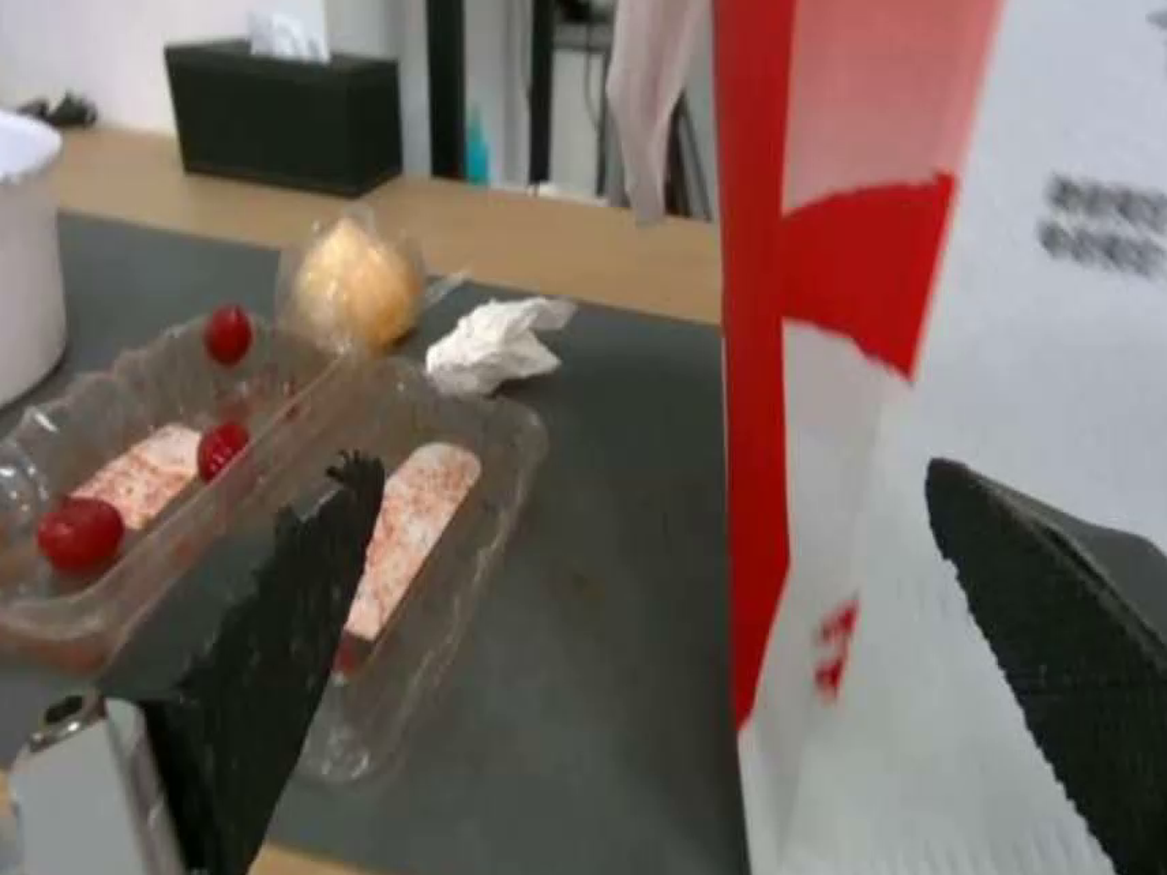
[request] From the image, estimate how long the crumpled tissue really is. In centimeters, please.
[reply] Approximately 9.9 cm
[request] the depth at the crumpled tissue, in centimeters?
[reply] Approximately 40.5 cm
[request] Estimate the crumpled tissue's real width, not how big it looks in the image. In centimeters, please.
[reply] Approximately 5.2 cm
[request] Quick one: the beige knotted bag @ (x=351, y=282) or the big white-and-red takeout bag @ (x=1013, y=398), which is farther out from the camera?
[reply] The beige knotted bag
